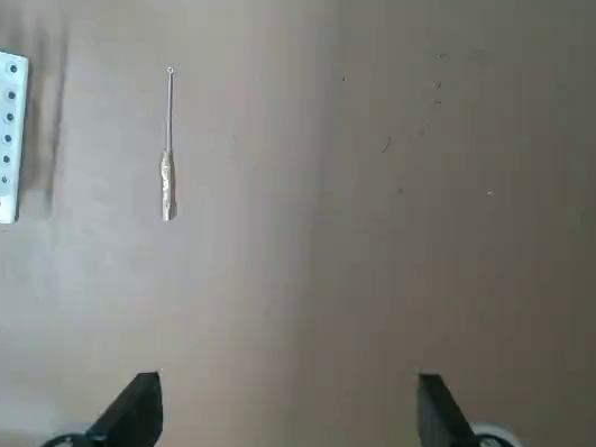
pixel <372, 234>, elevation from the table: 0 centimeters.
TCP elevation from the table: 42 centimeters.
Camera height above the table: 56 centimeters.
